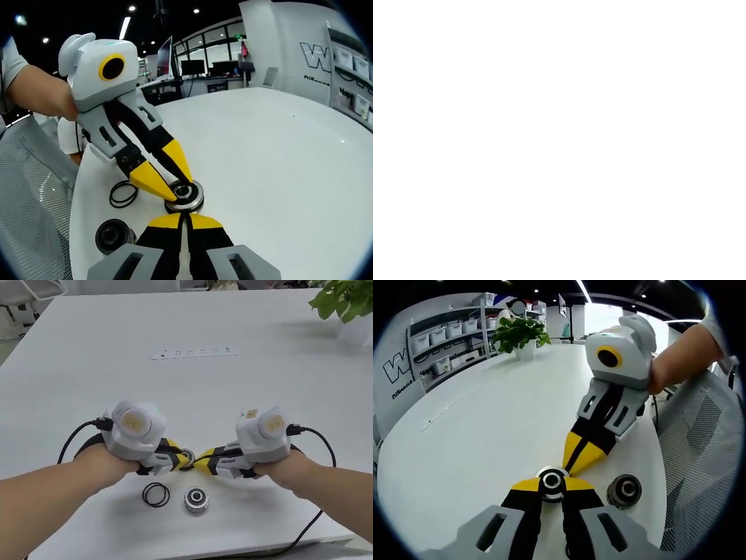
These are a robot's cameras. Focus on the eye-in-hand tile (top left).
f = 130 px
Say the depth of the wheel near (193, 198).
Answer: 12.1 cm
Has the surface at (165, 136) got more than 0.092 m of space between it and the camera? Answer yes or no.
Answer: Yes
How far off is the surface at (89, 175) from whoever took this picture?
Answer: 20.0 cm
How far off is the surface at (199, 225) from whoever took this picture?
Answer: 7.8 cm
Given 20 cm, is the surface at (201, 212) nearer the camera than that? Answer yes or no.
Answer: Yes
